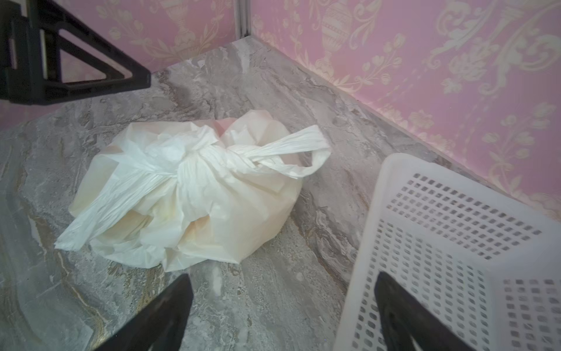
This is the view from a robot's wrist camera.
Prompt: How far apart are the jaw tips and the knot at [209, 155], in centimeters? No need to be exact. Digits only.
Response: 14

